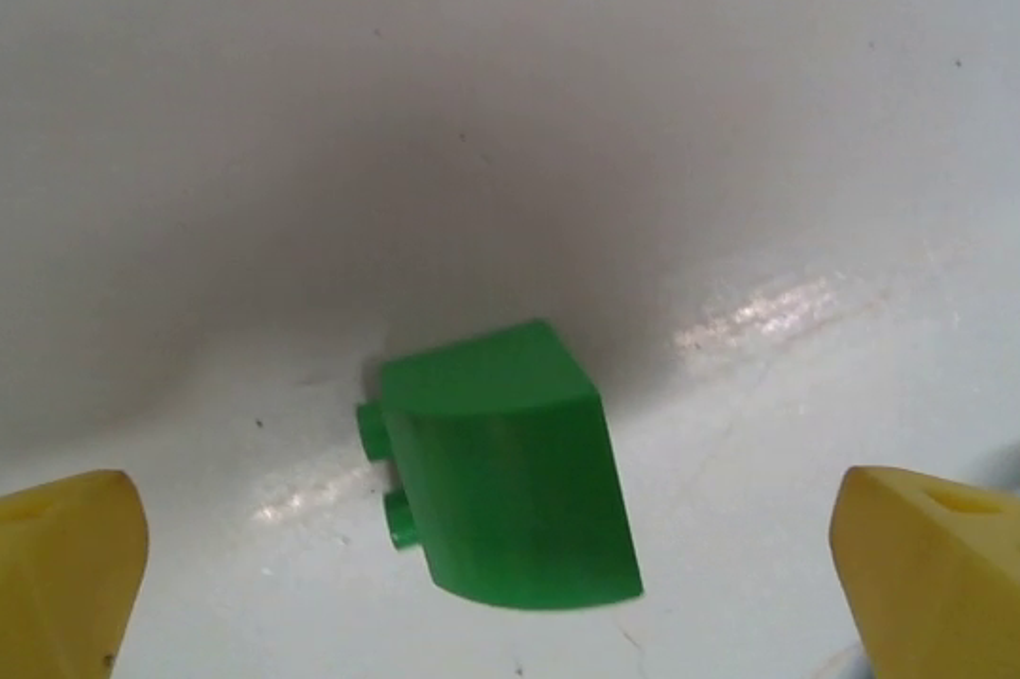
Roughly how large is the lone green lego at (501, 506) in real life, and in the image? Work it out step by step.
Real size ≈ 4.0 cm
Edge pixels: (463, 340), (525, 610)
Size in the image = √((525 - 463)² + (610 - 340)²) = 277 px
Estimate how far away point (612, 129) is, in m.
0.121
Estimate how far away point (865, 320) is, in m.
0.134
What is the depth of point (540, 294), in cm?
12.5
